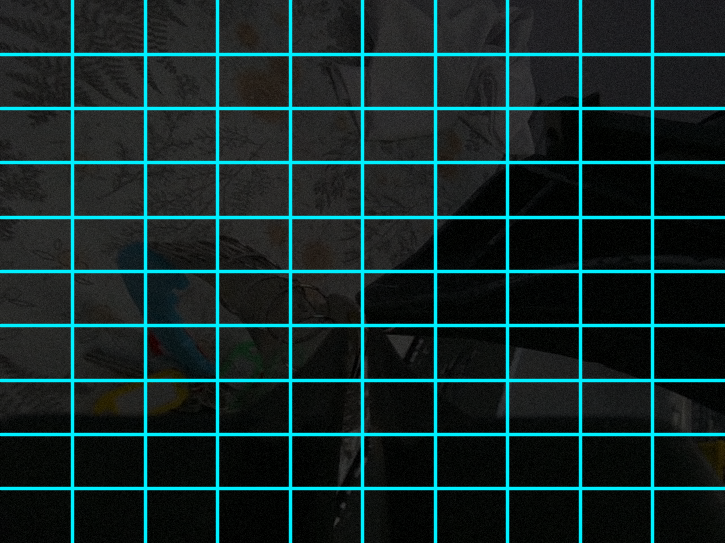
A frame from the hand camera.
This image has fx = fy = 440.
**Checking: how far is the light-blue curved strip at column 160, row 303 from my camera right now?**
~20.4 centimeters.

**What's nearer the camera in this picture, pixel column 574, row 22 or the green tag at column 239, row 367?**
The green tag at column 239, row 367.

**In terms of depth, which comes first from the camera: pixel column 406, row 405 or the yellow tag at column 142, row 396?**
Pixel column 406, row 405.

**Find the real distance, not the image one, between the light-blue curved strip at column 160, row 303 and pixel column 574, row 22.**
~65.3 centimeters.

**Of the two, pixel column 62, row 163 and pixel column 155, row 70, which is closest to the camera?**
Pixel column 62, row 163.

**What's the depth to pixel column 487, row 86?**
~51.5 centimeters.

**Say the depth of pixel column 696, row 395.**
~11.8 centimeters.

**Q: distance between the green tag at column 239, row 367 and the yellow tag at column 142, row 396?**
~6.0 centimeters.

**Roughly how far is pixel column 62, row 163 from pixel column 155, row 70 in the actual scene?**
~9.7 centimeters.

